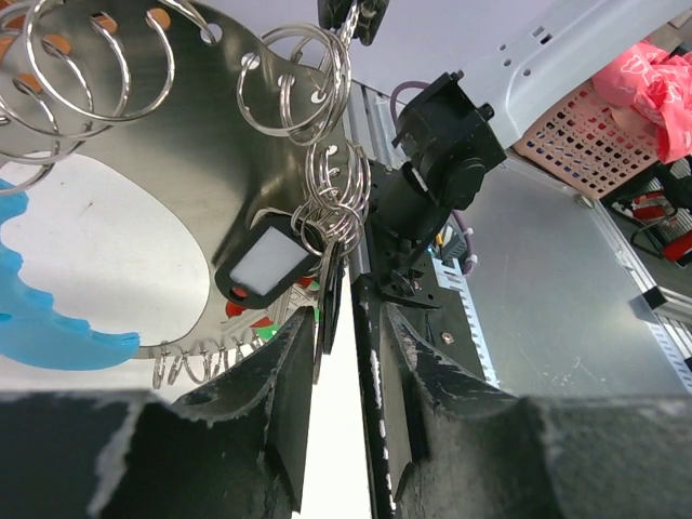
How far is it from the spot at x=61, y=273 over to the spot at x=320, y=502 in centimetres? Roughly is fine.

21 cm

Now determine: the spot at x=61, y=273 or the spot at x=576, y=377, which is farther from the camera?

The spot at x=576, y=377

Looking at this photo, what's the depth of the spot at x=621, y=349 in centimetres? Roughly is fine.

51 cm

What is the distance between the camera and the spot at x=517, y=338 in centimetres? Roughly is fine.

43 cm

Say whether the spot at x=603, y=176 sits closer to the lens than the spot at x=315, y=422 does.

No

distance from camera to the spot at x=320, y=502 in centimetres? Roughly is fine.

24 cm

